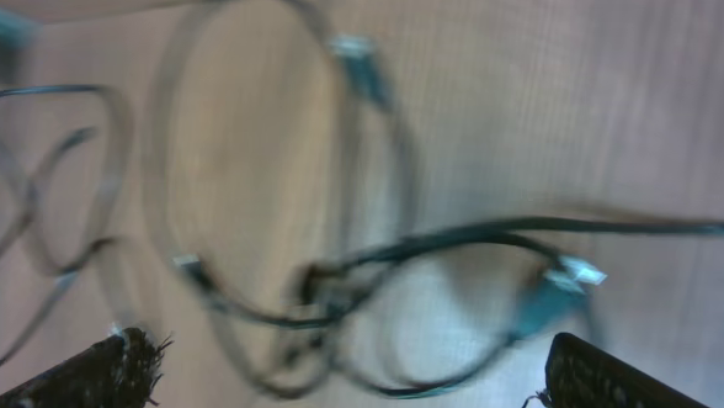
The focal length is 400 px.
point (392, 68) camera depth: 22 centimeters
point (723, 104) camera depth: 15 centimeters
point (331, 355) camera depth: 23 centimeters
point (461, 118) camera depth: 20 centimeters
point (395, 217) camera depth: 21 centimeters
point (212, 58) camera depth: 28 centimeters
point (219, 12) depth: 28 centimeters
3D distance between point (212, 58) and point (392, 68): 14 centimeters
